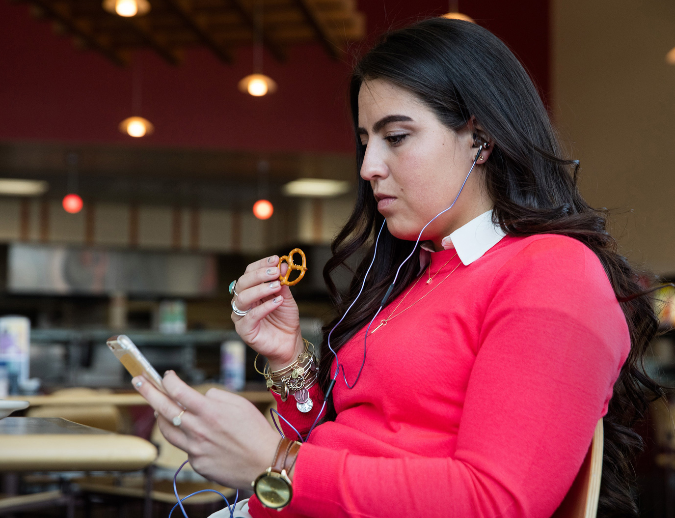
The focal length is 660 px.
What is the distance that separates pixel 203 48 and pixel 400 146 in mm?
4849

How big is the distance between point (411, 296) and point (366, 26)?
4765 millimetres

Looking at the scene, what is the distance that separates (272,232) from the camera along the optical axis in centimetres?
838

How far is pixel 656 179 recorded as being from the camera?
16.4 ft

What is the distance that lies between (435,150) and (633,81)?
494 centimetres

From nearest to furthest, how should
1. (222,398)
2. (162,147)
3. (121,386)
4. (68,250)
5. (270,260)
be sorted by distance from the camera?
1. (222,398)
2. (270,260)
3. (121,386)
4. (162,147)
5. (68,250)

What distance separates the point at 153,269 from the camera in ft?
26.4

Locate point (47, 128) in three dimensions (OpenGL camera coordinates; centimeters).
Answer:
(-229, 103, -518)

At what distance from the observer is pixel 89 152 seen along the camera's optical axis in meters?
5.50

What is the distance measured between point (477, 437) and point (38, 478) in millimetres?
3115

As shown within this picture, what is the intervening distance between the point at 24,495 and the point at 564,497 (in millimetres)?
2773

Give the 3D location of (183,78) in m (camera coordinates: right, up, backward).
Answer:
(-1.26, 1.48, -5.37)

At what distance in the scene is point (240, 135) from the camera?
5.39 metres

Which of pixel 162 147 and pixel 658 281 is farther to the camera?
pixel 162 147

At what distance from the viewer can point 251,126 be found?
5411mm

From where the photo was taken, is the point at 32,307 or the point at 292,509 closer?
the point at 292,509

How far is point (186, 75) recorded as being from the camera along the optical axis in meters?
5.37

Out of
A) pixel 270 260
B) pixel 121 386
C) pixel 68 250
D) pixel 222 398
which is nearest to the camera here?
pixel 222 398

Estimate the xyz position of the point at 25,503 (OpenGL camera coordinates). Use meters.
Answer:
(-1.14, -0.89, -2.40)

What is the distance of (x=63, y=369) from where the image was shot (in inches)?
238

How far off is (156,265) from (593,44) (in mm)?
5401

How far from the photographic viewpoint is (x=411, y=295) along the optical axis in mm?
1089

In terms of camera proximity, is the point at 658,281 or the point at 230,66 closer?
the point at 658,281
